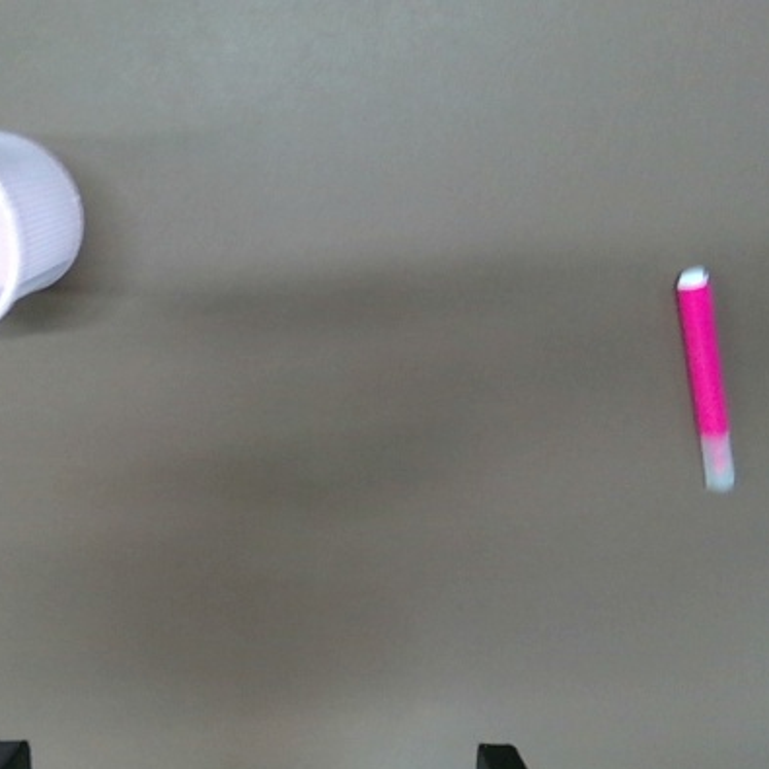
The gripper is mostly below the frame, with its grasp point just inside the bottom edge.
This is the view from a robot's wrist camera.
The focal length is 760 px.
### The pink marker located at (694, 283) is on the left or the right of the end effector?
For the pink marker located at (694, 283), it's right.

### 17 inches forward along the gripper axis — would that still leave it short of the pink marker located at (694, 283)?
No

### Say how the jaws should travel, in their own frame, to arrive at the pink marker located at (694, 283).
It's 8.5 inches to the right, 5.6 inches up and 9.7 inches forward.

